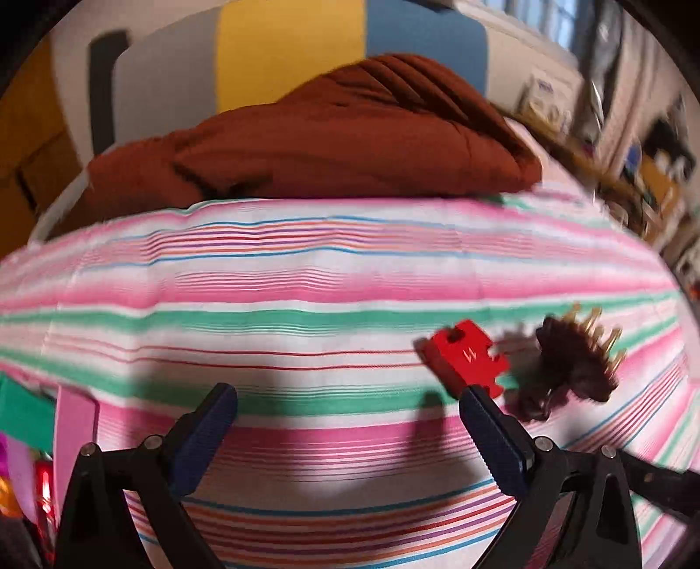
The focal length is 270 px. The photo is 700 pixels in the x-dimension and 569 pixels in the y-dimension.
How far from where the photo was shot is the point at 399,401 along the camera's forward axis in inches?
4.84

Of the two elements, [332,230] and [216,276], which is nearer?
[216,276]

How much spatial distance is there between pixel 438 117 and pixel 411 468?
1.107 feet

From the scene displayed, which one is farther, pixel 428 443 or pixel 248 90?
pixel 248 90

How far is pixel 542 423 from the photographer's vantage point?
0.116m

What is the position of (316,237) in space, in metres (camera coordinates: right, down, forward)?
(-0.021, -0.047, 0.180)

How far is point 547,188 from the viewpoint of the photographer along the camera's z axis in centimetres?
28.5

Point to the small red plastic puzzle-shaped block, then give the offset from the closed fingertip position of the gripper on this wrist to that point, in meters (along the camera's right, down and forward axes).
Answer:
(466, 361), offset (0.060, -0.007, -0.007)

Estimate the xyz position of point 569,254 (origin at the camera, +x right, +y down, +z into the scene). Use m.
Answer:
(0.233, -0.054, 0.206)

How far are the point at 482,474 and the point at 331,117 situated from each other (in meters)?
0.289

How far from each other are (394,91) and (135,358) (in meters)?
0.397

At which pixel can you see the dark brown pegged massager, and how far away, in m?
(573, 365), 0.101 m

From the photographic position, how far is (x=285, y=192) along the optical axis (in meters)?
0.202

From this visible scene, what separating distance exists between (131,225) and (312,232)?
0.633 feet

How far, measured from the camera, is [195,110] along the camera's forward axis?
0.486m

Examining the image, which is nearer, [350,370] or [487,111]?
[350,370]

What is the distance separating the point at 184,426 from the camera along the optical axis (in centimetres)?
7.1

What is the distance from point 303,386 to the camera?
0.124m

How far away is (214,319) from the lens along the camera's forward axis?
0.460 feet
